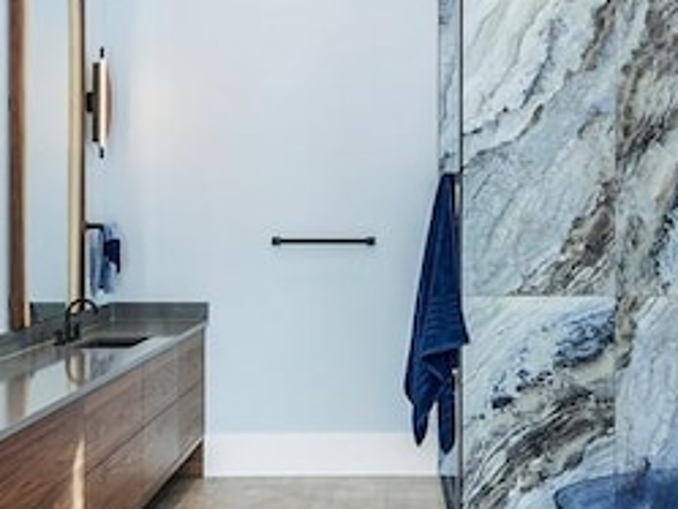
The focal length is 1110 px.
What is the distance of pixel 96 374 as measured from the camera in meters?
3.79

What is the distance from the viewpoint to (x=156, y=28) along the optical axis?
5748 mm

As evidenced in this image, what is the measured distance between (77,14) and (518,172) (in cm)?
240

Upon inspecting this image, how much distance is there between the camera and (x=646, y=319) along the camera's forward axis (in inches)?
150

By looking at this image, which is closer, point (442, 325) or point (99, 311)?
point (442, 325)

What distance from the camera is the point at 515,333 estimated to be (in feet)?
12.6

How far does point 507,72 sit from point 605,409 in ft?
4.01

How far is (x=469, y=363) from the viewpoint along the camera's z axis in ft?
12.7

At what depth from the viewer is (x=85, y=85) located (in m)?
5.34

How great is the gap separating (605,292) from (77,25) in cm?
277

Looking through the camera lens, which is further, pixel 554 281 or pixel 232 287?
pixel 232 287

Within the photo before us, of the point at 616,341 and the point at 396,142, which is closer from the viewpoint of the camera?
the point at 616,341

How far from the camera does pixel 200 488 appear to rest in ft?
18.1

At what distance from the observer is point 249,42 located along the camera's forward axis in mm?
5745

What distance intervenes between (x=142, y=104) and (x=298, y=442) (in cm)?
192

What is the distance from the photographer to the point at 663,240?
3.80 metres

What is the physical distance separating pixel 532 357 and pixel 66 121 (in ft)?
7.95

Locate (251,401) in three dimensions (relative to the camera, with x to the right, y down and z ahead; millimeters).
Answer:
(-447, 760, 5785)

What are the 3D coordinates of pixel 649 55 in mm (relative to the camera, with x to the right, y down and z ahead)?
(1081, -692, 3796)

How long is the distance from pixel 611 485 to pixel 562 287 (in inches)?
27.3

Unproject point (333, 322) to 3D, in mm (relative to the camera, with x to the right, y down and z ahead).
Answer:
(-24, 350, 5741)
